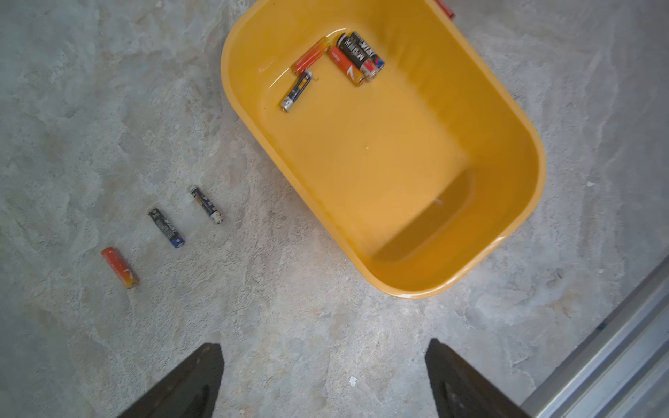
The camera is separated from the rough grey stone table located at (289,326) by 231 mm.
The camera is separated from the spot at pixel (396,170) by 233 mm.
From where the picture was taken, the spot at pixel (415,161) is about 233 mm away.
A string stretched from the spot at pixel (347,104) to the rough grey stone table located at (289,326) would measure 213 mm.
The spot at pixel (398,183) has a depth from the camera of 232 mm.
